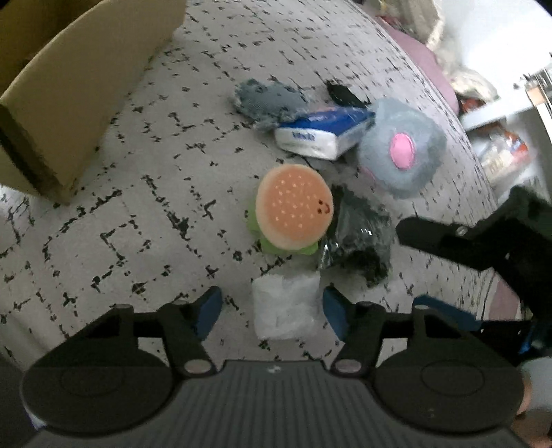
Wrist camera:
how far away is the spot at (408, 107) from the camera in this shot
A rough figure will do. The depth is 17 cm.
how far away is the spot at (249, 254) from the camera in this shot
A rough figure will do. The depth is 16 cm.
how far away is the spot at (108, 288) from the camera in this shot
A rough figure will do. The depth is 12 cm.
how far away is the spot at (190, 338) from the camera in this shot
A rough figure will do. The depth is 7 cm.
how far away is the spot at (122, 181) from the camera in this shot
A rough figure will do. The depth is 14 cm.
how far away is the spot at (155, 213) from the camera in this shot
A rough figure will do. The depth is 15 cm.
